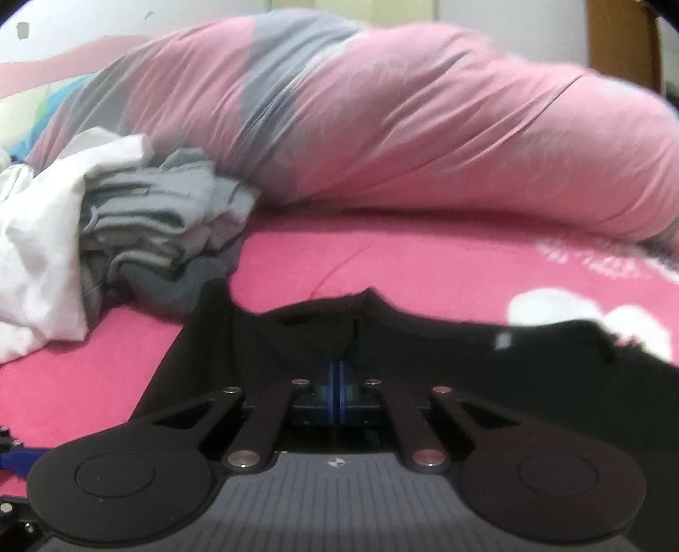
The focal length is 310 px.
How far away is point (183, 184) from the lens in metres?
0.263

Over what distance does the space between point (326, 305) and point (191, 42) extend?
1.081ft

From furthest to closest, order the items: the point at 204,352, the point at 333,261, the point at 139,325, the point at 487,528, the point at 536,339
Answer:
the point at 333,261, the point at 139,325, the point at 536,339, the point at 204,352, the point at 487,528

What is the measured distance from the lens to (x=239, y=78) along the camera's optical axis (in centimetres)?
27.1

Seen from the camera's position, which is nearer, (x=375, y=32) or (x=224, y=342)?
(x=224, y=342)

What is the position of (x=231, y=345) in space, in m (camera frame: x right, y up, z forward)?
(-0.062, -0.033, 0.177)

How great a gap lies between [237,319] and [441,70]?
11.45 inches

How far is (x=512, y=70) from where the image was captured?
23.7cm

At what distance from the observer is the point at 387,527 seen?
0.038m

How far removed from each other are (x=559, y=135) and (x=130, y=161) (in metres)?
0.439

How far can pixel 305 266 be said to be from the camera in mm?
289

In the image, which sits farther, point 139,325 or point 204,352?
point 139,325

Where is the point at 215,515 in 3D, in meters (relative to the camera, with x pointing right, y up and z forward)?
(-0.019, -0.036, 0.039)

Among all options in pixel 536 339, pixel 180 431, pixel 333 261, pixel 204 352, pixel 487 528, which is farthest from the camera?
pixel 333 261

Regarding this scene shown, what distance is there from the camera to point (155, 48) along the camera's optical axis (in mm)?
236

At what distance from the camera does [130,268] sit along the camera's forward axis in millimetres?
223

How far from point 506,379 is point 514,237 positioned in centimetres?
22.0

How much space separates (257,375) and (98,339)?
161mm

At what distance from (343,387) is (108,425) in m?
0.156

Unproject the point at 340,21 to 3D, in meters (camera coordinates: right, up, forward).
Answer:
(0.004, 0.320, 0.274)

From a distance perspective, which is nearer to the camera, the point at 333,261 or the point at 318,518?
the point at 318,518

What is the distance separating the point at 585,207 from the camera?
0.949ft

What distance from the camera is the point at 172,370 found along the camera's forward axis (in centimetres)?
15.0
